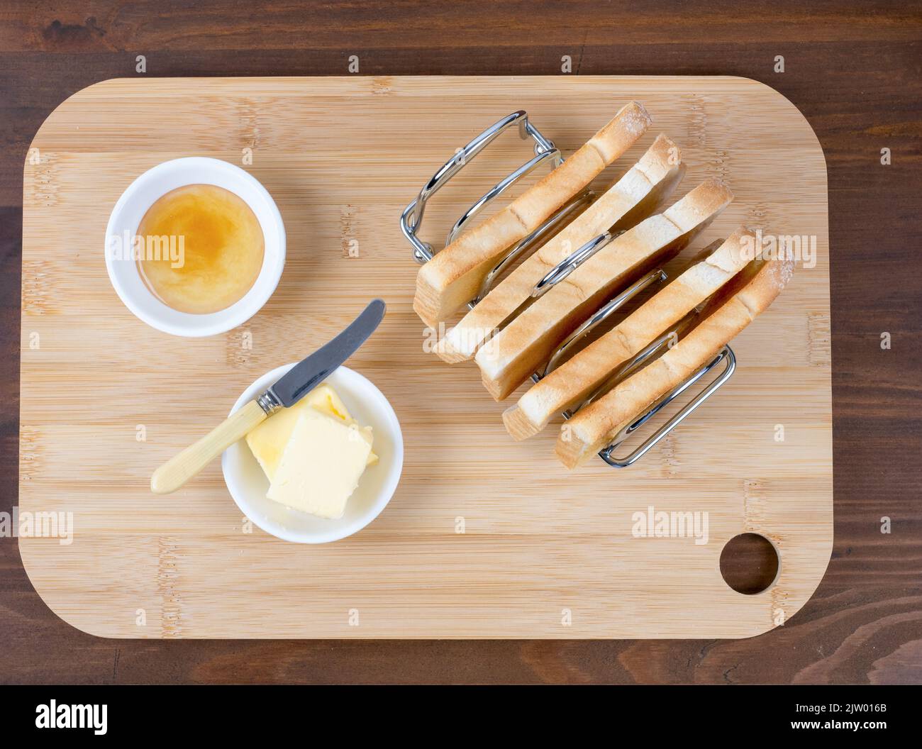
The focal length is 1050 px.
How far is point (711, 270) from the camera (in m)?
0.456
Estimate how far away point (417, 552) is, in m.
0.498
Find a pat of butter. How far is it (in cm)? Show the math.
Pixel: (285, 424)
Edge pixels: (250, 447), (345, 408)
Apparent size = √((345 − 250)² + (447 − 408)²) = 103 px
Real size ≈ 4.6 cm
Depth = focal length × real size / apparent size = 1050 × 4.6 / 103 = 46.9 cm
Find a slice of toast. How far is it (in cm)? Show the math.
Pixel: (595, 288)
Edge pixels: (482, 378), (724, 184)
Apparent size = √((724 − 482)² + (378 − 184)²) = 310 px
Real size ≈ 13.4 cm
Depth = focal length × real size / apparent size = 1050 × 13.4 / 310 = 45.4 cm
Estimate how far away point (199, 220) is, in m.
0.490
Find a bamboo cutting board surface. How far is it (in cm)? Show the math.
Pixel: (440, 408)
Edge pixels: (25, 347), (827, 408)
Apparent size = √((827 − 25)² + (408 − 347)²) = 804 px
Real size ≈ 38.4 cm
Depth = focal length × real size / apparent size = 1050 × 38.4 / 804 = 50.1 cm
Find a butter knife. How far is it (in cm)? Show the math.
Pixel: (268, 402)
Edge pixels: (152, 491), (384, 308)
Apparent size = √((384 − 152)² + (491 − 308)²) = 295 px
Real size ≈ 13.2 cm
Depth = focal length × real size / apparent size = 1050 × 13.2 / 295 = 47.0 cm
